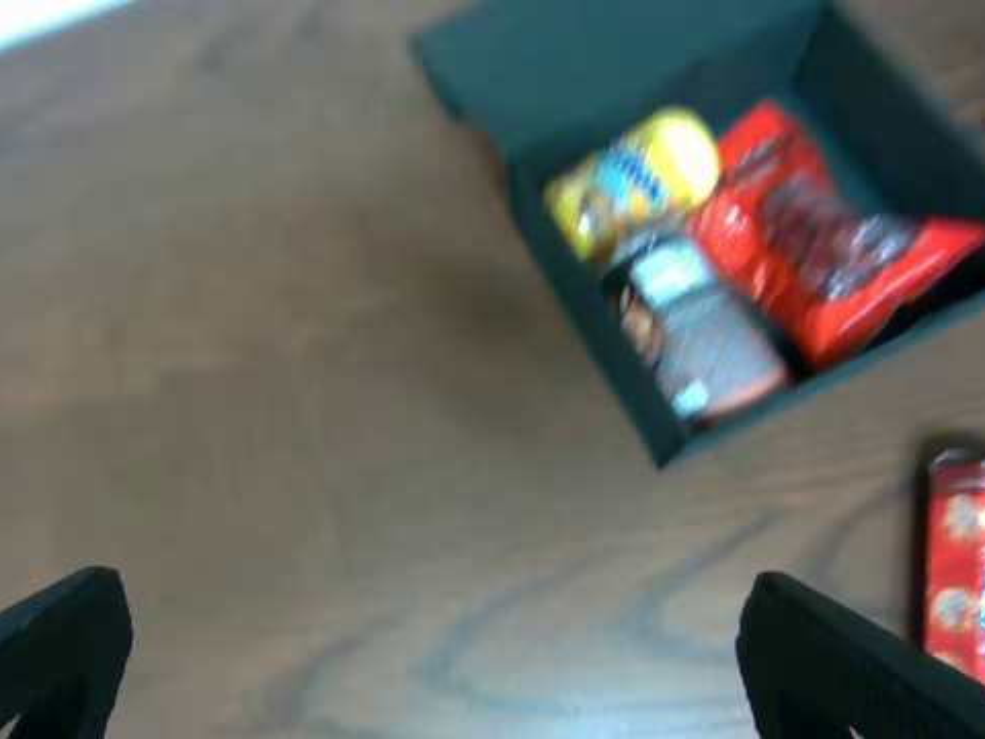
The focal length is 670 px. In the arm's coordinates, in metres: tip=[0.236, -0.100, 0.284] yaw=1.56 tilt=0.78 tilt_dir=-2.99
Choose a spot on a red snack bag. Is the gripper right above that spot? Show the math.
Red snack bag: at (830, 265)
Where the gripper would land: (507, 589)
Error right in the picture ≈ 0.168 m
Error up in the picture ≈ 0.157 m
Picture right, in the arm's axes = (cos(yaw), sin(yaw)) = (cos(1.56), sin(1.56)) = (0.011, 1.000)
Picture up, in the arm's axes = (-sin(yaw), cos(yaw)) = (-1.000, 0.011)
Move = error right × picture right + error up × picture up = 0.168 × (0.011, 1.000) + 0.157 × (-1.000, 0.011) = (-0.155, 0.170) m
Target = tip + move = (0.236, -0.100) + (-0.155, 0.170) = (0.081, 0.070) m
Length of the move = √((-0.155)² + 0.170²) = 0.230 m
Lined up (within 0.02 m)? 0.230 ≥ 0.02, so no
